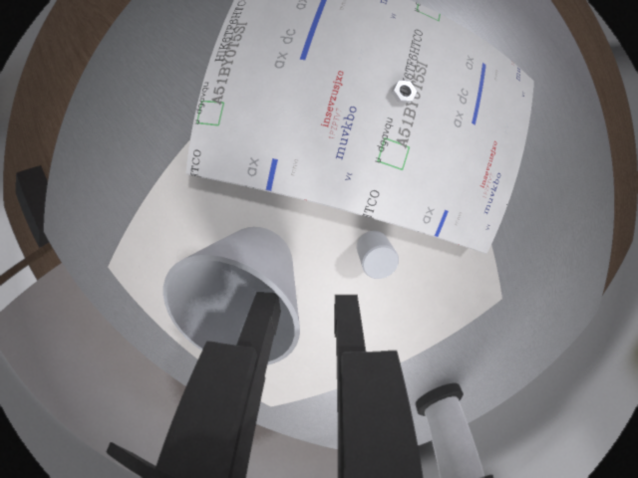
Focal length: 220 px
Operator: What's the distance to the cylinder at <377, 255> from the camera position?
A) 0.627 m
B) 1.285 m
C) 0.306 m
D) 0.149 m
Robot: D
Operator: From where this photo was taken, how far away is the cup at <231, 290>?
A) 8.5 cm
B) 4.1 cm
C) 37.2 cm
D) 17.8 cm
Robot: D
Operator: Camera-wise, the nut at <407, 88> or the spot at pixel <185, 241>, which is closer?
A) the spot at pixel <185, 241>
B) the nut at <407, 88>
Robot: B
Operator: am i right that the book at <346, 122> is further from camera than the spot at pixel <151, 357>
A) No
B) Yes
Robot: A
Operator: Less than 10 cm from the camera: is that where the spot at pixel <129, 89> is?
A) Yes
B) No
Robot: B
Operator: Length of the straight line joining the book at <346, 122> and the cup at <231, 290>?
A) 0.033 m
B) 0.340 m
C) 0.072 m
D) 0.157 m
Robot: D
